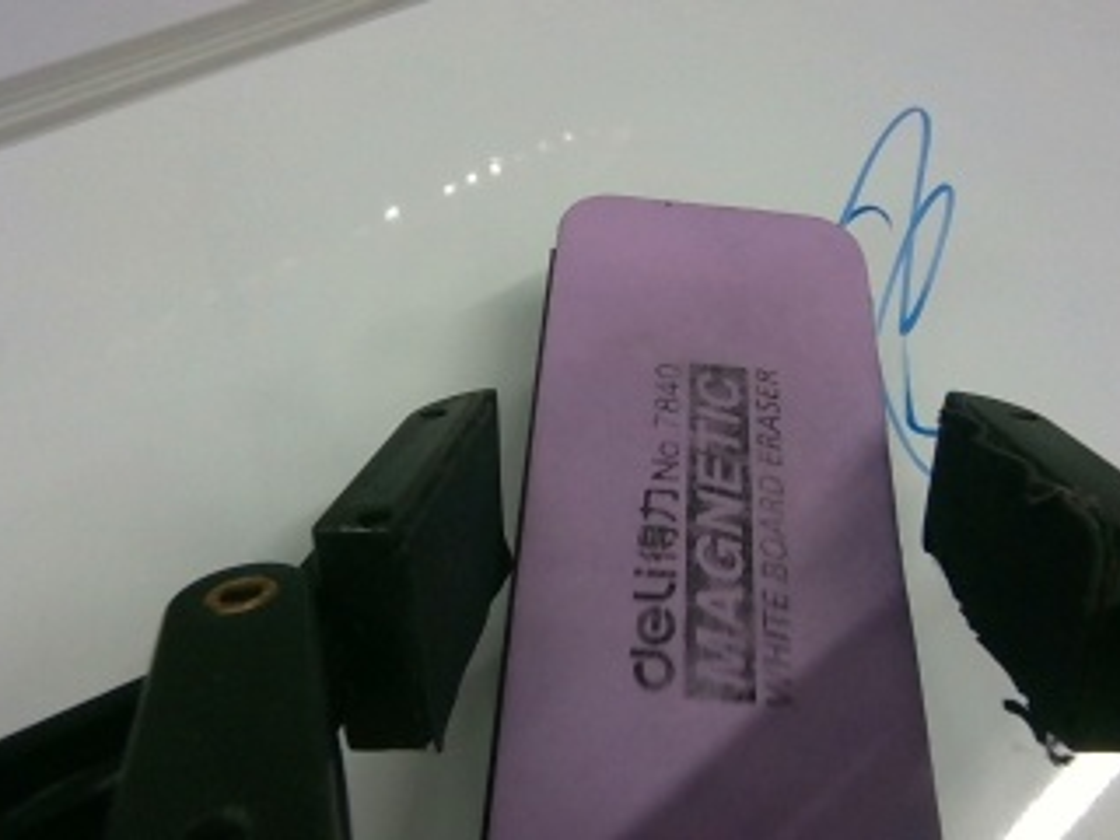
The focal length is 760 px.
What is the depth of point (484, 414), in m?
0.090
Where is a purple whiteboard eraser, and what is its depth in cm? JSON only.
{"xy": [712, 715], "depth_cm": 7.7}
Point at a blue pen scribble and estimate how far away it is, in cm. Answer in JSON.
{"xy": [929, 204], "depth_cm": 17.3}
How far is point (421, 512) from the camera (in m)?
0.072
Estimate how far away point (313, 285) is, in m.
0.144
